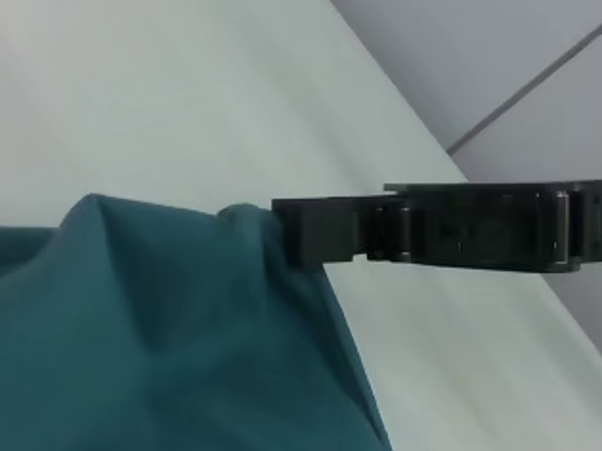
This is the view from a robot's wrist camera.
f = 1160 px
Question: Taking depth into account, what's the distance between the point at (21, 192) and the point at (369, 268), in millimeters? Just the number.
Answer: 238

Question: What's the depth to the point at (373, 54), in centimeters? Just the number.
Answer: 88.0

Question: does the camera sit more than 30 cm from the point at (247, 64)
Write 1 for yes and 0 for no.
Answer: 1

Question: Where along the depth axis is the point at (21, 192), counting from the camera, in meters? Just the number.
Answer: 0.355

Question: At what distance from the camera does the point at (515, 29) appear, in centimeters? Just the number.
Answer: 84.1

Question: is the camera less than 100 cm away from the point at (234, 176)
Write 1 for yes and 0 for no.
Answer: 1

